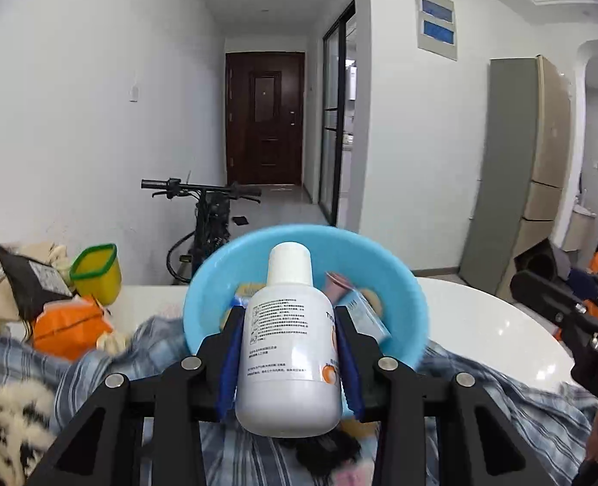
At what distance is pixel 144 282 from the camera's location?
1.22 meters

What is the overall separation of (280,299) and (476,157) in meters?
2.03

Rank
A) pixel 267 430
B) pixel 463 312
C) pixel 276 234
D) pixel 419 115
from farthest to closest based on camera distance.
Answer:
pixel 419 115 > pixel 463 312 > pixel 276 234 > pixel 267 430

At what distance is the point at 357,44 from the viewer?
1.35 m

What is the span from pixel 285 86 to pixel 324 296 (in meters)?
4.16

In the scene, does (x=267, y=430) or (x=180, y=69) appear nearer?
(x=267, y=430)

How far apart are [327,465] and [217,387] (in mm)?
233

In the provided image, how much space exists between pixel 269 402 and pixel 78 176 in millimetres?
999

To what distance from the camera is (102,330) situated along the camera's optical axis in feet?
1.05

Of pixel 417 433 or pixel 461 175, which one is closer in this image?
pixel 417 433

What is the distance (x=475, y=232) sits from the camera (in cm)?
171.5

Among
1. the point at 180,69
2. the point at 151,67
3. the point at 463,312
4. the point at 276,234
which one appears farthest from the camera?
the point at 180,69

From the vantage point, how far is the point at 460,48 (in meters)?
1.17

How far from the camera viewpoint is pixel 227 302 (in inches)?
14.47

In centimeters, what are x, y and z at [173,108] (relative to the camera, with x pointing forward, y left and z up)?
(154.2, 87.1, 95.4)

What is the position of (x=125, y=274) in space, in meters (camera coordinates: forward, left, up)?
(1.028, 0.794, -0.144)

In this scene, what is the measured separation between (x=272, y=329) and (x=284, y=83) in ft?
13.74

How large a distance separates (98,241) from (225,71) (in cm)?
358.1

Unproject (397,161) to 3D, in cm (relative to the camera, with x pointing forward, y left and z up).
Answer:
(151.5, -61.1, 50.6)

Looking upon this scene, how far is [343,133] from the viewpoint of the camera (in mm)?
2371

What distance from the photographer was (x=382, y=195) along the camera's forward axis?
5.291 feet

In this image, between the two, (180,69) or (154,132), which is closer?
(154,132)

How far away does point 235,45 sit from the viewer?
3.09 metres
